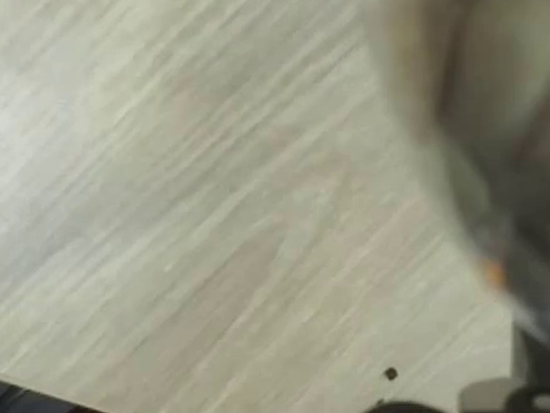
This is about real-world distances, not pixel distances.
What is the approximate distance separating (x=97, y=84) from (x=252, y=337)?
0.093 m

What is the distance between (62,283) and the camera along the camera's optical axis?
22.3 cm

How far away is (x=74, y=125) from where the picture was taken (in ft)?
0.670

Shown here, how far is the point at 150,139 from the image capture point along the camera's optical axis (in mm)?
214

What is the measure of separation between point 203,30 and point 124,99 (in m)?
0.023

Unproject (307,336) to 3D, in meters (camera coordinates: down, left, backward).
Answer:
(0.039, -0.010, -0.274)

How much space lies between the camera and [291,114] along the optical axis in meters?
0.229

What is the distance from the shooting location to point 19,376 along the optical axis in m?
0.230

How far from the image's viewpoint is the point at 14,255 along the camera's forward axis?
0.213 m

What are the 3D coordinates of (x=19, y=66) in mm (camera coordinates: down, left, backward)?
(-27, 49, -192)

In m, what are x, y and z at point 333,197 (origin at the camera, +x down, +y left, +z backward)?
(-0.002, -0.016, -0.250)

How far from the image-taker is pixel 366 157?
0.247 m

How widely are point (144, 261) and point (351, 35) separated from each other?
0.244 ft

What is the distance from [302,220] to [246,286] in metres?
0.024

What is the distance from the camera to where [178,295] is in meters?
0.242

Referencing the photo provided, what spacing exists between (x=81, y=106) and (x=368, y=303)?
11.5 centimetres

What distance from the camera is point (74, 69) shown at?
19.7 centimetres

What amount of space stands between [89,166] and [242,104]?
37 mm
